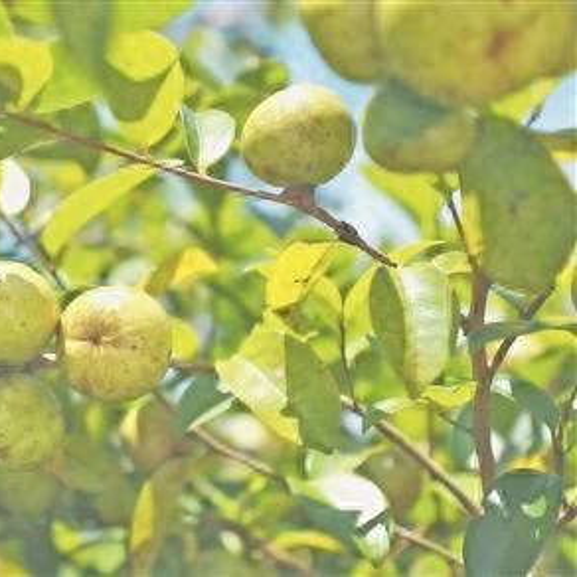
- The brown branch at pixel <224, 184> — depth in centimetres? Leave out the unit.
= 72.0
